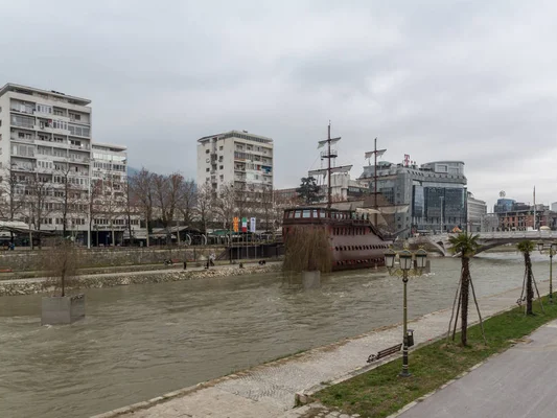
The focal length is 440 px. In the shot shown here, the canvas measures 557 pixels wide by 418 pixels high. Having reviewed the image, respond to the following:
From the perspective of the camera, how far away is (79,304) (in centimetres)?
2256

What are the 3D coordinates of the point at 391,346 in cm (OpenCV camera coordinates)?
(364, 443, 1406)

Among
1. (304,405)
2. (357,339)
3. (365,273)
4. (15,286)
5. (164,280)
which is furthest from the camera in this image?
(365,273)

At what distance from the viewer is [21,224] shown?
4995cm

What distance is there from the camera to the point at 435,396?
354 inches

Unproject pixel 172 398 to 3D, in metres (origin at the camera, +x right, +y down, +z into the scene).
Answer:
(-2.31, 4.16, 9.64)

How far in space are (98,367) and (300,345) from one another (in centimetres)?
717

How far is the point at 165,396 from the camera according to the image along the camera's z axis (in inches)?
386

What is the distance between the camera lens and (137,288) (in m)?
36.6

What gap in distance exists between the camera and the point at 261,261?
178 feet

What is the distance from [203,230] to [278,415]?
2722 inches

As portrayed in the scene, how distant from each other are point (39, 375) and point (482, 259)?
258 feet

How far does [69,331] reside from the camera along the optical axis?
20096 mm

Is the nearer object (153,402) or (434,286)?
(153,402)

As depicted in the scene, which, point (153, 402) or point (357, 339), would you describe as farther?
point (357, 339)

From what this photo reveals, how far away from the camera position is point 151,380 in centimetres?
1303

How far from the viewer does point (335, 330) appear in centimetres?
1956

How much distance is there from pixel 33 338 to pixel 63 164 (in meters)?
58.6

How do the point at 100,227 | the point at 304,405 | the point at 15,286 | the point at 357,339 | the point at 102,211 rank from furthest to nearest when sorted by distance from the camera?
the point at 100,227 > the point at 102,211 > the point at 15,286 > the point at 357,339 > the point at 304,405

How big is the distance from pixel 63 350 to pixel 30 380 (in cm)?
361

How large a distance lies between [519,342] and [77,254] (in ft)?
74.4

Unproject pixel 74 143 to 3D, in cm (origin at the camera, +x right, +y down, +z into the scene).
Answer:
(-3408, -1091, 7377)

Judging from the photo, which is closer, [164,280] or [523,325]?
[523,325]
